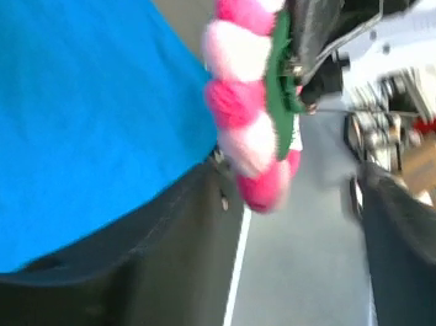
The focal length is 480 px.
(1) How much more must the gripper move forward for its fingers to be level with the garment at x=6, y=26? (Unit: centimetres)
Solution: 17.7
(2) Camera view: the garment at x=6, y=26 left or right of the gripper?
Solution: left
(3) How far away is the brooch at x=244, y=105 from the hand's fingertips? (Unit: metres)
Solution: 0.048
